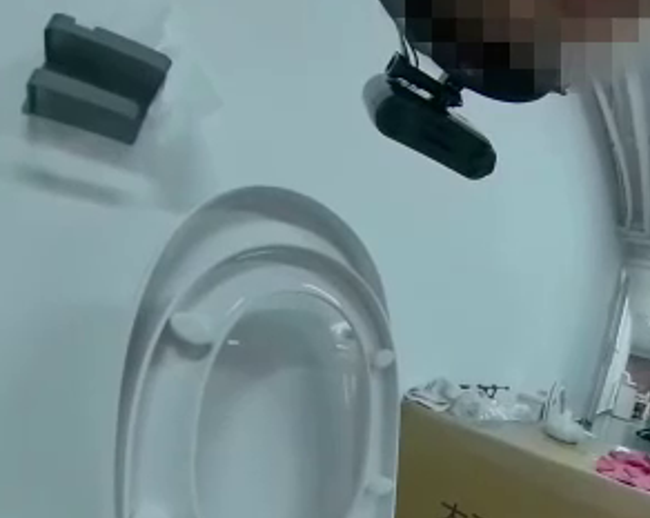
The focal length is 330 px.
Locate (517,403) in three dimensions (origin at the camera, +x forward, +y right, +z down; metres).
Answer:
(1.049, 0.726, 0.524)

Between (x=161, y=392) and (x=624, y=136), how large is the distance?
10.515ft

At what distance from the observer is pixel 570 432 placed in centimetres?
78.8

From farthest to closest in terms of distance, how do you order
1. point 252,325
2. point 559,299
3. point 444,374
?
point 559,299 → point 444,374 → point 252,325

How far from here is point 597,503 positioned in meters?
0.40

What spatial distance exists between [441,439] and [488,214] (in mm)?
756

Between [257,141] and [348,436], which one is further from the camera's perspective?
[257,141]

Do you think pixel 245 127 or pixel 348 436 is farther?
pixel 245 127

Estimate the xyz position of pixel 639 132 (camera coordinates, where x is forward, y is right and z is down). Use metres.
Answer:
(1.974, 2.277, -1.206)

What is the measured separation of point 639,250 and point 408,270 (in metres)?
4.15

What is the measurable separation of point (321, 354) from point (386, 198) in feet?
1.51

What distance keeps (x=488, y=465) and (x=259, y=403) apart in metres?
0.58

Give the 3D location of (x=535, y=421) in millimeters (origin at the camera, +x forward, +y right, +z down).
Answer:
(988, 783, 580)

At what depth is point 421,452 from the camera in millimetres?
748

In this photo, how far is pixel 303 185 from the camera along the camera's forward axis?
0.66 metres

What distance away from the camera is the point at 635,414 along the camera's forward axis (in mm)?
2572

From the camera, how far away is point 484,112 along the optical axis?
40.52 inches

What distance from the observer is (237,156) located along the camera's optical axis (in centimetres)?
58.2

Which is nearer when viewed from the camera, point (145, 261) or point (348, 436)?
point (348, 436)

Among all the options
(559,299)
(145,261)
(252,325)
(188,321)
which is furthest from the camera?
(559,299)

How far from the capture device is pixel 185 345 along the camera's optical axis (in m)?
0.31

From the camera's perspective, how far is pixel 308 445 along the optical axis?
412 millimetres

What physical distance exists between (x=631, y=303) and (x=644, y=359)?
0.72 m
